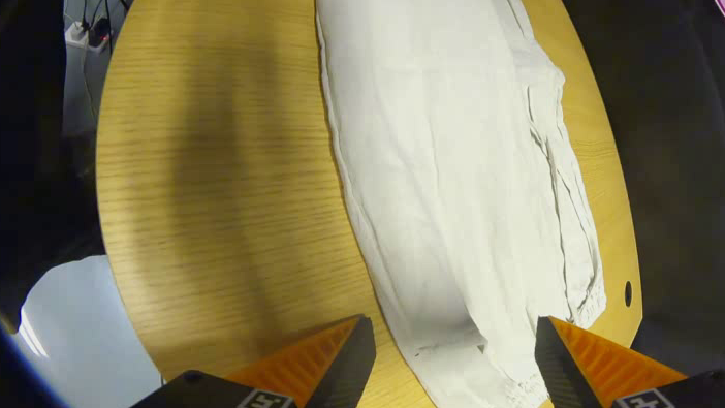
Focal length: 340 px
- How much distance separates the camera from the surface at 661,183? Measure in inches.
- 18.0 in
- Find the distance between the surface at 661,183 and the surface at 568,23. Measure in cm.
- 44.9 cm
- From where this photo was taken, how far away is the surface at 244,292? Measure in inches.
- 5.2 in
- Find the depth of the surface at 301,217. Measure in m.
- 0.153 m
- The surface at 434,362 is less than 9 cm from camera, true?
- no
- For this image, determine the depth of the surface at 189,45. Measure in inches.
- 5.0 in
